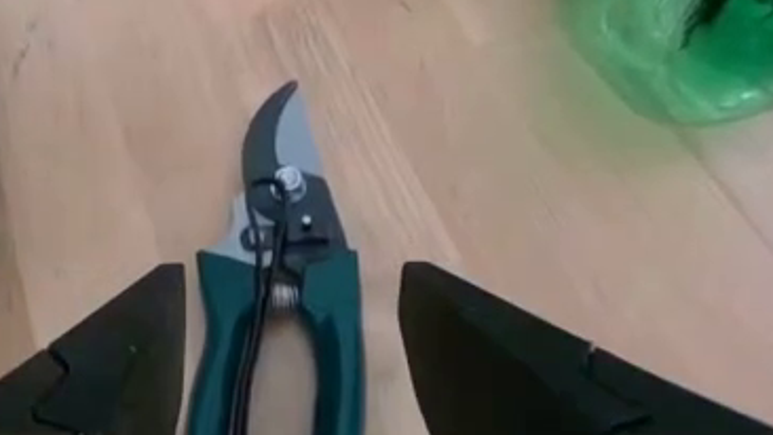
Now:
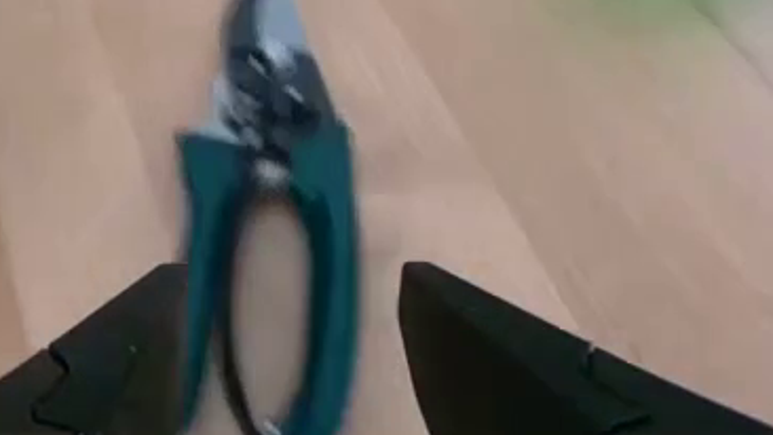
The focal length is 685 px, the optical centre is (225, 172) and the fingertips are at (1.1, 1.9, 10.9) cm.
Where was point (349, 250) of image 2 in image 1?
[355, 370]
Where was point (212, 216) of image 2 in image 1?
[227, 332]
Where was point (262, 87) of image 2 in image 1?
[277, 209]
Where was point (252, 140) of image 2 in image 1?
[266, 261]
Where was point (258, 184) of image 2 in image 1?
[271, 304]
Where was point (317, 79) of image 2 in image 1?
[328, 202]
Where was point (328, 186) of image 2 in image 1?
[336, 307]
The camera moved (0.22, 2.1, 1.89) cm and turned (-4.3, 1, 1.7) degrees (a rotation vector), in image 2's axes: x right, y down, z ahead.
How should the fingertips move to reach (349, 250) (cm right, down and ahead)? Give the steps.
In image 1: (355, 370)
Lens distortion: small
Corrected for the turn = (355, 370) rotated by (4.3, -1, -1.7) degrees = (345, 311)
Disparity in y = 311 - 250 = 61 px
Pixels from centre = 311 - 172 = 139 px
Depth = (focal length · move down - pixels from centre · move ahead) / disparity = (685 · 2.1 - 139 · 1.89) / 61 = (1438.5 - 262.71) / 61 = 1175.79 / 61 = 19.3 cm
Right of the camera = (x - centre x) · depth / focal length = (349 - 225) · 19.3 / 685 = 3.5 cm
Down from the camera = (y - centre y) · depth / focal length = (250 - 172) · 19.3 / 685 = 2.2 cm
Offset = (right, down, depth) - fingertips = (3.5, 2.2, 19.3) - (1.1, 1.9, 10.9) = (2.4, 0.3, 8.4) cm
Would the fingertips close on that exact spot? no
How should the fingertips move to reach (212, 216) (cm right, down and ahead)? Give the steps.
In image 1: (227, 332)
Lens distortion: small
Corrected for the turn = (227, 332) rotated by (4.3, -1, -1.7) degrees = (219, 279)
Disparity in y = 279 - 216 = 63 px
Pixels from centre = 279 - 172 = 107 px
Depth = (focal length · move down - pixels from centre · move ahead) / disparity = (685 · 2.1 - 107 · 1.89) / 63 = (1438.5 - 202.23) / 63 = 1236.27 / 63 = 19.6 cm
Right of the camera = (x - centre x) · depth / focal length = (212 - 225) · 19.6 / 685 = -0.4 cm
Down from the camera = (y - centre y) · depth / focal length = (216 - 172) · 19.6 / 685 = 1.3 cm
Offset = (right, down, depth) - fingertips = (-0.4, 1.3, 19.6) - (1.1, 1.9, 10.9) = (-1.5, -0.6, 8.7) cm
Would the fingertips close on that exact spot? no
